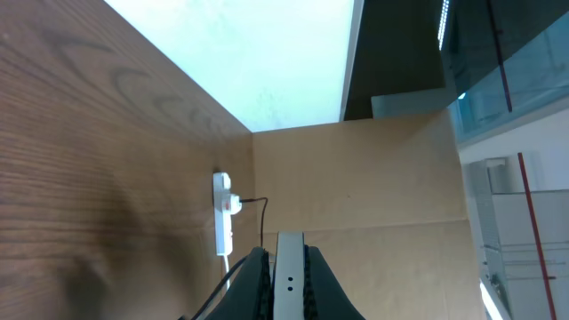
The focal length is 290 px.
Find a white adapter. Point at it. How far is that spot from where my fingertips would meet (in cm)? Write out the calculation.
Where the fingertips would meet: pixel (284, 262), depth ≈ 9.5 cm
White adapter: pixel (226, 200), depth ≈ 71.4 cm
Forward = object depth − fingertip depth = 71.4 − 9.5 = 61.9 cm
Right of the fingertips ≈ -14.9 cm
Down from the fingertips ≈ 6.6 cm
Straight-line distance = √(forward² + right² + down²) = √(61.9² + (-14.9)² + 6.6²) = 64.0 cm
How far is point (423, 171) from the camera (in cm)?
104.4
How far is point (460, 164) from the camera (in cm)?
102.3
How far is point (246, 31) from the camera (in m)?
0.490
